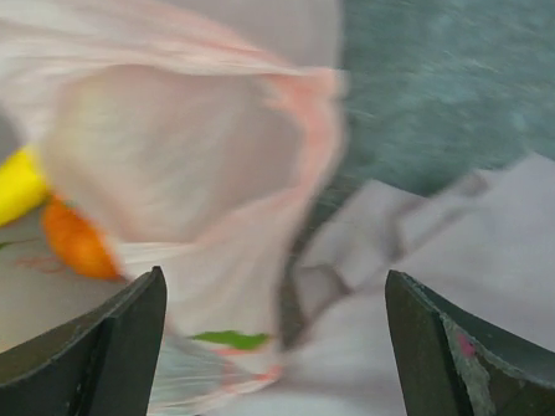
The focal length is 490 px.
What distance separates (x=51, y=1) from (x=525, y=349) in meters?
0.154

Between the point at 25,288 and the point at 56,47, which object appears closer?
the point at 56,47

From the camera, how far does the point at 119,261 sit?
199mm

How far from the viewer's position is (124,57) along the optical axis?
0.161 metres

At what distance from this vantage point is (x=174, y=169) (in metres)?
0.197

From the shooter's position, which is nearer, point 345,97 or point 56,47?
point 56,47

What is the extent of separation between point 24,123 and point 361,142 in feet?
0.617

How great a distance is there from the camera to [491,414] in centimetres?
7.5

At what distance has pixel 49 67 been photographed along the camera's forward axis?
0.164 meters

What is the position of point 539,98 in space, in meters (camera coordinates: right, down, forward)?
(0.148, -0.062, 0.272)

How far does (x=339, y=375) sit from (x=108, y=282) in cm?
15.1

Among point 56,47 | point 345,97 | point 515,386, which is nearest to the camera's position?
point 515,386

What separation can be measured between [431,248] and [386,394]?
7.4 cm

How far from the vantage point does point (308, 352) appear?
0.828ft

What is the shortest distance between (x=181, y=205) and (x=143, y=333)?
0.277 ft

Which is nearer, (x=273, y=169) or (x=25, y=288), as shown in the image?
(x=273, y=169)

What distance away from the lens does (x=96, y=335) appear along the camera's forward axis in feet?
0.314

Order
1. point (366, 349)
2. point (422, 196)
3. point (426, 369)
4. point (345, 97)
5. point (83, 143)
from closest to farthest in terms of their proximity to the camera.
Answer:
point (426, 369), point (83, 143), point (366, 349), point (422, 196), point (345, 97)

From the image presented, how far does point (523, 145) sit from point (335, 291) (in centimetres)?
13.2

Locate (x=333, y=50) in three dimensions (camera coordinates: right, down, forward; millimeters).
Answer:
(37, -104, 322)

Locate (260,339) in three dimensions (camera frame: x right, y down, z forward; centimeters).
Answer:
(-0.8, 6.0, 22.2)

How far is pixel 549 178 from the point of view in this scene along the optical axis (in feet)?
0.784

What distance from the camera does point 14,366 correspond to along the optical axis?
8.0 centimetres
